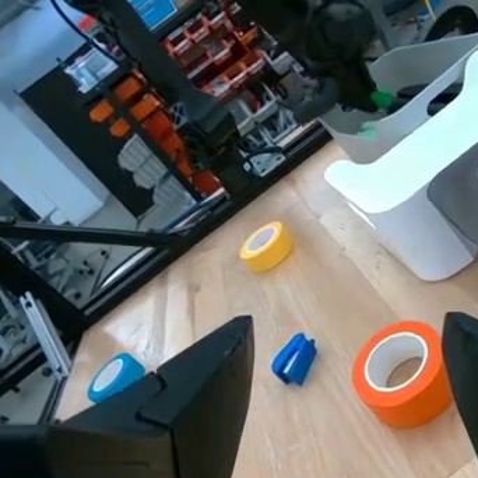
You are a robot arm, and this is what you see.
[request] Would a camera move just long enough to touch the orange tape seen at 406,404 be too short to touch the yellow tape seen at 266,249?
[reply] Yes
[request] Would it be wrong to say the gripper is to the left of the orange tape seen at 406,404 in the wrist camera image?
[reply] No
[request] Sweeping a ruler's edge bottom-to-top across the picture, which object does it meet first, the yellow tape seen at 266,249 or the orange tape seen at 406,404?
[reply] The orange tape
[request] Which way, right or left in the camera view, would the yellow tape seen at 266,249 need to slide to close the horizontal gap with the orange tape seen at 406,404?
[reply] Right
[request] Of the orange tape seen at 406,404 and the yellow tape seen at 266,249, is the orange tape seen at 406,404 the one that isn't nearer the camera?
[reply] No
